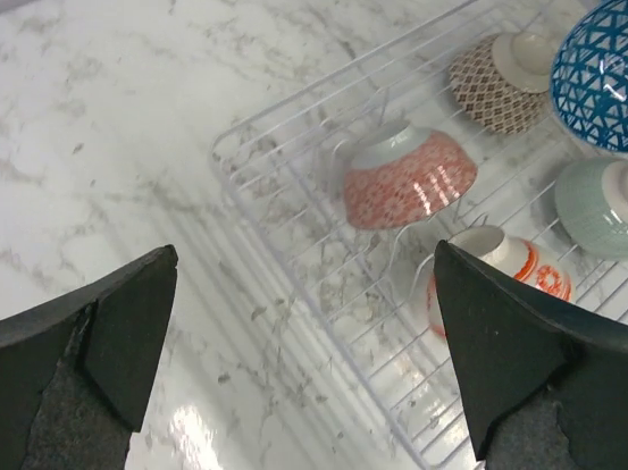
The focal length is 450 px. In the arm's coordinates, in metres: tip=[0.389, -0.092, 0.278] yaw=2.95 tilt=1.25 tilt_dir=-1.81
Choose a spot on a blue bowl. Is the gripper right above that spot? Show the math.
Blue bowl: pixel (610, 64)
Spot straight below the gripper: (268, 325)
Offset right in the image ≈ 0.211 m
Offset up in the image ≈ 0.149 m
Image right, in the arm's axes = (cos(yaw), sin(yaw)) = (cos(2.95), sin(2.95)) = (-0.982, 0.190)
Image up, in the arm's axes = (-sin(yaw), cos(yaw)) = (-0.190, -0.982)
Move = offset right × image right + offset up × image up = 0.211 × (-0.982, 0.190) + 0.149 × (-0.190, -0.982) = (-0.236, -0.106) m
Goal = tip + move = (0.389, -0.092) + (-0.236, -0.106) = (0.153, -0.198) m
Length of the move = √((-0.236)² + (-0.106)²) = 0.259 m
Lined up (within 0.02 m)? 0.259 ≥ 0.02, so no
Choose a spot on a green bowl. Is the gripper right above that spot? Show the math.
Green bowl: pixel (589, 220)
Spot straight below the gripper: (268, 325)
Offset right in the image ≈ 0.305 m
Offset up in the image ≈ 0.095 m
Image right, in the arm's axes = (cos(yaw), sin(yaw)) = (cos(2.95), sin(2.95)) = (-0.982, 0.190)
Image up, in the arm's axes = (-sin(yaw), cos(yaw)) = (-0.190, -0.982)
Move = offset right × image right + offset up × image up = 0.305 × (-0.982, 0.190) + 0.095 × (-0.190, -0.982) = (-0.318, -0.035) m
Goal = tip + move = (0.389, -0.092) + (-0.318, -0.035) = (0.071, -0.127) m
Length of the move = √((-0.318)² + (-0.035)²) = 0.320 m
Lined up (within 0.02 m)? 0.320 ≥ 0.02, so no
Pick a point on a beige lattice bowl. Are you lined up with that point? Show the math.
Beige lattice bowl: pixel (505, 109)
Spot straight below the gripper: (268, 325)
Offset right in the image ≈ 0.233 m
Offset up in the image ≈ 0.209 m
Image right, in the arm's axes = (cos(yaw), sin(yaw)) = (cos(2.95), sin(2.95)) = (-0.982, 0.190)
Image up, in the arm's axes = (-sin(yaw), cos(yaw)) = (-0.190, -0.982)
Move = offset right × image right + offset up × image up = 0.233 × (-0.982, 0.190) + 0.209 × (-0.190, -0.982) = (-0.269, -0.161) m
Goal = tip + move = (0.389, -0.092) + (-0.269, -0.161) = (0.120, -0.253) m
Length of the move = √((-0.269)² + (-0.161)²) = 0.313 m
Lined up (within 0.02 m)? 0.313 ≥ 0.02, so no
